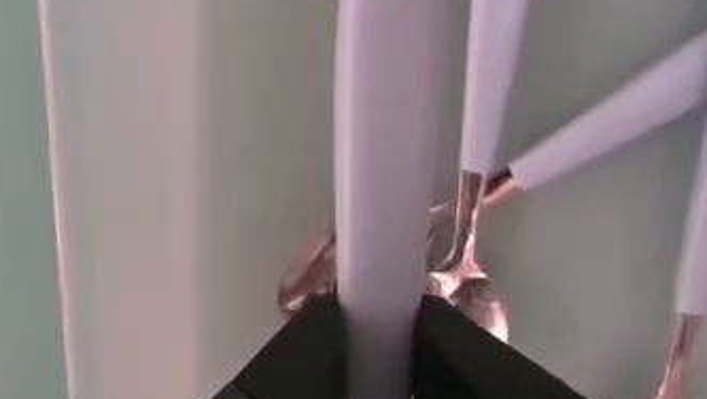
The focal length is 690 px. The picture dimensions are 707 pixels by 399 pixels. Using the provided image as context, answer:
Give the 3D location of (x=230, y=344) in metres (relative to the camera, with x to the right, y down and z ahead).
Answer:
(-0.038, 0.044, 0.207)

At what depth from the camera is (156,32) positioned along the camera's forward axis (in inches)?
6.88

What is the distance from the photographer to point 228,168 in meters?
0.186

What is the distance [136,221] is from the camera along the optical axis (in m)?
0.195

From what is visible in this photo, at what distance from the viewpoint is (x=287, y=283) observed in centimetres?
19.4

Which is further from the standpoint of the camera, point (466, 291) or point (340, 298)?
point (466, 291)

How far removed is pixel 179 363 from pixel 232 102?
8.6cm

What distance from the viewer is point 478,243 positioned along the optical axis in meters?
0.186

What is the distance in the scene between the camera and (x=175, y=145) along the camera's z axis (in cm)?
18.6

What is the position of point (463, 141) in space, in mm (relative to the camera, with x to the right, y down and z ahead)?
(26, -14, 168)

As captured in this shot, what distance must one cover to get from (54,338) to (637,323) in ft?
0.572

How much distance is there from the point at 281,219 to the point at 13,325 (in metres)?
0.097

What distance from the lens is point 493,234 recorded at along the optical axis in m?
0.183

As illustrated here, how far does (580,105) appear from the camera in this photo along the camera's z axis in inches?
6.75

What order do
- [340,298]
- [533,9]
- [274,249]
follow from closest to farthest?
[340,298]
[533,9]
[274,249]

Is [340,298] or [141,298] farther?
[141,298]

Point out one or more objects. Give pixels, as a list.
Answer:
- pale-blue-handled spoon (391, 96)

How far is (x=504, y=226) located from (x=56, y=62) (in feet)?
0.415
